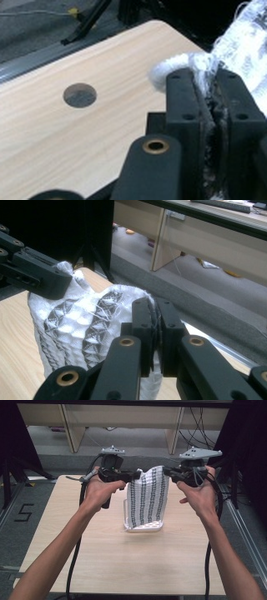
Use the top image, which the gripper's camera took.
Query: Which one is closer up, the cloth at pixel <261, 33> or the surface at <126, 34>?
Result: the cloth at pixel <261, 33>
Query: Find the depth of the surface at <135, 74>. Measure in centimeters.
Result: 54.5 cm
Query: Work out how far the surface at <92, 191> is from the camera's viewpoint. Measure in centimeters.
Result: 40.9 cm
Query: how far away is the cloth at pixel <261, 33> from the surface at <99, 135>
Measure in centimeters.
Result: 35.6 cm
